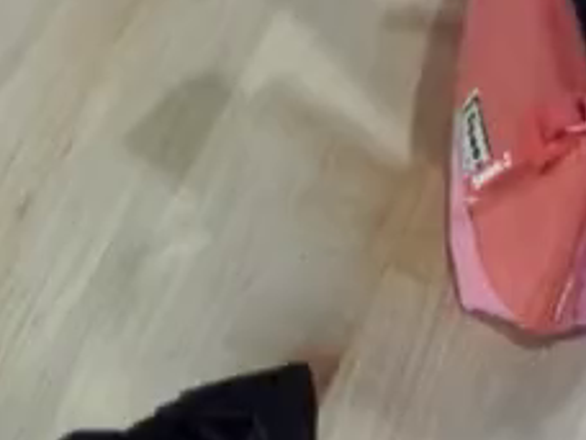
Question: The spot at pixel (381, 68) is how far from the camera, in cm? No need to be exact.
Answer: It's roughly 41 cm from the lens.

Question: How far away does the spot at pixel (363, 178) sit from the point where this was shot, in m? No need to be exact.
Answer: It's 0.39 m away.

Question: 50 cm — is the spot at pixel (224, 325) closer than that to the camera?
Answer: yes

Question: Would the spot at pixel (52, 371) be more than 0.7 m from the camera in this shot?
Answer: no

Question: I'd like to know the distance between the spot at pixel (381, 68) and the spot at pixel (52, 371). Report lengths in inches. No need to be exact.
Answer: Just about 7 in.

